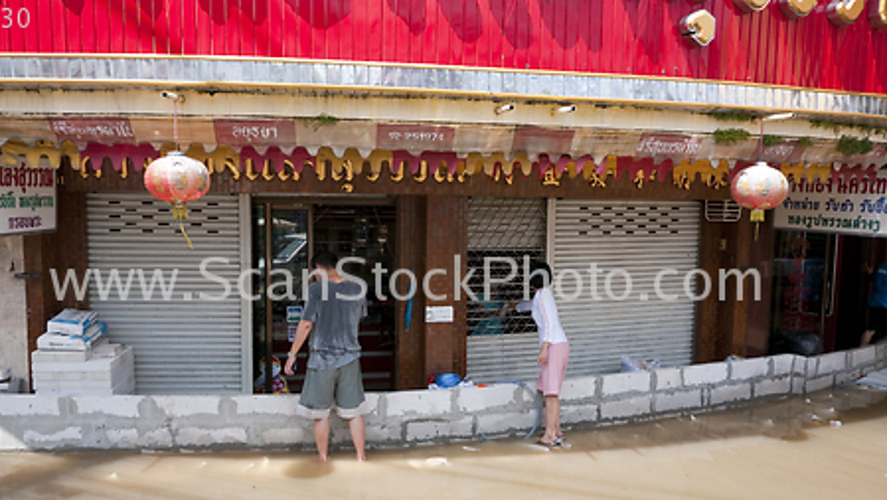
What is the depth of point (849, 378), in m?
8.73
